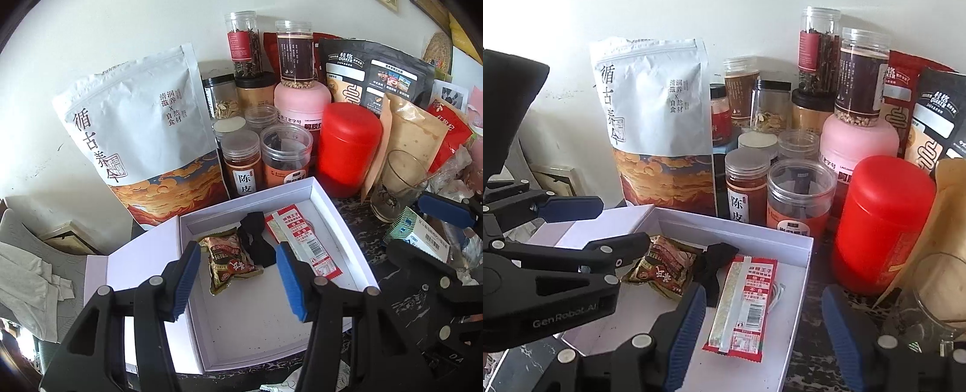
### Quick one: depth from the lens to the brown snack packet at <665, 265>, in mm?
Close to 296 mm.

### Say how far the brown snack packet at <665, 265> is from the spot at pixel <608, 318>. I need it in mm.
Close to 110 mm.

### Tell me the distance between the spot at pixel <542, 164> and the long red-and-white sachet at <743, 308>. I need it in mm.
1058 mm

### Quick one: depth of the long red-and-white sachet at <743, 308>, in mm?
Close to 266 mm.

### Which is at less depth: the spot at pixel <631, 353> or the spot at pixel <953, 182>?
Going with the spot at pixel <631, 353>.

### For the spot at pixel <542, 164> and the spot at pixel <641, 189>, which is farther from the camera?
I'd go with the spot at pixel <542, 164>.

